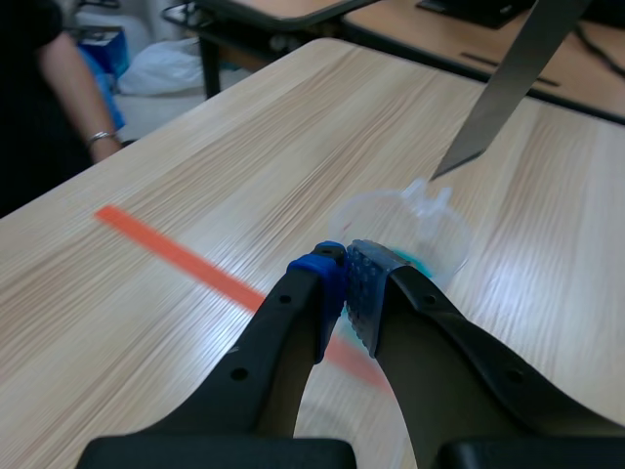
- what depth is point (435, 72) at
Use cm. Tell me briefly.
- Measured from the camera, point (435, 72) is 64.0 centimetres away.
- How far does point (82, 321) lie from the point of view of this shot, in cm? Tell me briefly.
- The distance between the lens and point (82, 321) is 29.5 centimetres.
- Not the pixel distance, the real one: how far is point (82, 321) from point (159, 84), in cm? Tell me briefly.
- The 3D distance between point (82, 321) and point (159, 84) comes to 207.3 centimetres.
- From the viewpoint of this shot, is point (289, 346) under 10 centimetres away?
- Yes.
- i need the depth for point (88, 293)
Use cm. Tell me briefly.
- The camera is separated from point (88, 293) by 31.2 centimetres.
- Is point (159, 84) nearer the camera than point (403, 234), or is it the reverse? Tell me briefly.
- Looking at point (159, 84) and point (403, 234), what sits nearer the lens is point (403, 234).
